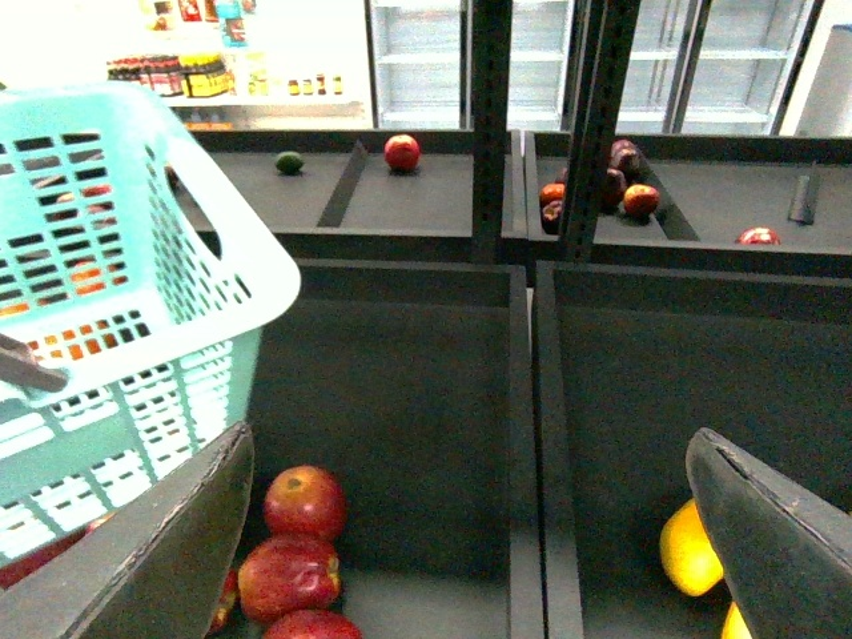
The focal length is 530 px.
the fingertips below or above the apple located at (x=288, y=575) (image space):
above
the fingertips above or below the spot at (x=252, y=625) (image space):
above
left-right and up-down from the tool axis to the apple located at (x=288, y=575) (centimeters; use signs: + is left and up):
(13, -34)
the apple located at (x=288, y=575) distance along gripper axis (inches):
8
